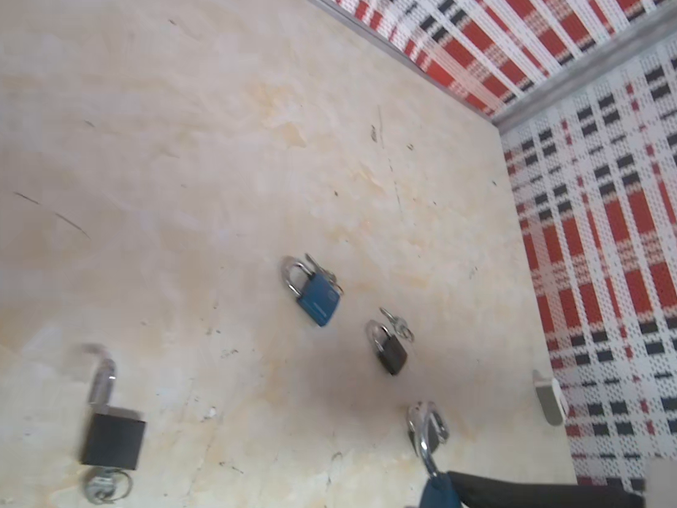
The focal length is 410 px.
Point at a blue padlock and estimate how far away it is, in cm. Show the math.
Position in the image: (319, 294)
Endpoints: (287, 260), (335, 309)
Span in the image = √((335 - 287)² + (309 - 260)²) = 69 px
Actual span ≈ 6.3 cm
Depth = focal length · actual span / span in the image = 410 · 6.3 / 69 = 37.4 cm
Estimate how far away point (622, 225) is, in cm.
68.5
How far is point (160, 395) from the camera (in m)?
0.29
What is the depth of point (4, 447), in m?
0.23
